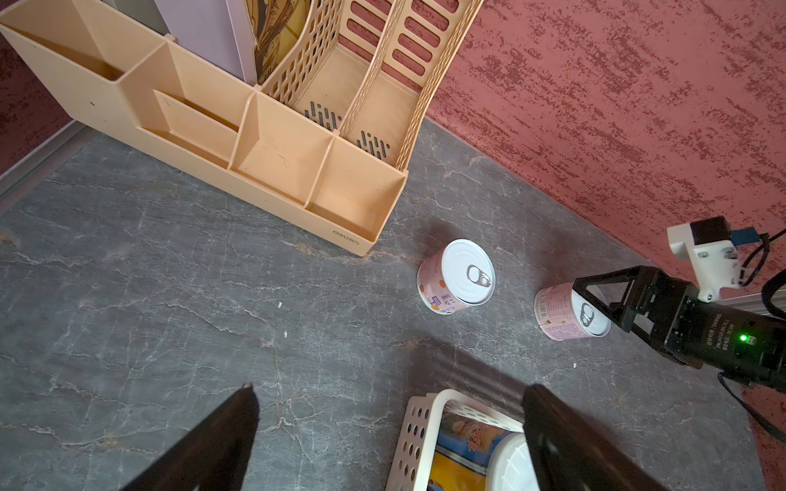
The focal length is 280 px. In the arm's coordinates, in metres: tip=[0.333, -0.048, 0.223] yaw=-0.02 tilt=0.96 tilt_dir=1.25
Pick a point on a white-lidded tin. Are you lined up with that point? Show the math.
White-lidded tin: at (457, 278)
Spot straight below the gripper: (307, 385)
Error right in the picture ~ 0.146 m
Error up in the picture ~ 0.102 m
Picture right, in the arm's axes = (cos(yaw), sin(yaw)) = (cos(-0.02), sin(-0.02)) = (1.000, -0.020)
Picture up, in the arm's axes = (-sin(yaw), cos(yaw)) = (0.020, 1.000)
Move = error right * picture right + error up * picture up = 0.146 * (1.000, -0.020) + 0.102 * (0.020, 1.000) = (0.148, 0.099) m
Target = tip + move = (0.333, -0.048) + (0.148, 0.099) = (0.481, 0.051) m
Distance to move = sqrt(0.148**2 + 0.099**2) = 0.178 m
Lined up (within 0.02 m)? 0.178 >= 0.02, so no
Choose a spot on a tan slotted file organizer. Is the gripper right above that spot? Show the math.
Tan slotted file organizer: at (304, 144)
Spot straight below the gripper: (307, 385)
Error right in the picture ~ -0.036 m
Error up in the picture ~ 0.216 m
Picture right, in the arm's axes = (cos(yaw), sin(yaw)) = (cos(-0.02), sin(-0.02)) = (1.000, -0.020)
Picture up, in the arm's axes = (-sin(yaw), cos(yaw)) = (0.020, 1.000)
Move = error right * picture right + error up * picture up = -0.036 * (1.000, -0.020) + 0.216 * (0.020, 1.000) = (-0.032, 0.217) m
Target = tip + move = (0.333, -0.048) + (-0.032, 0.217) = (0.301, 0.169) m
Distance to move = sqrt((-0.032)**2 + 0.217**2) = 0.219 m
Lined up (within 0.02 m)? 0.219 >= 0.02, so no
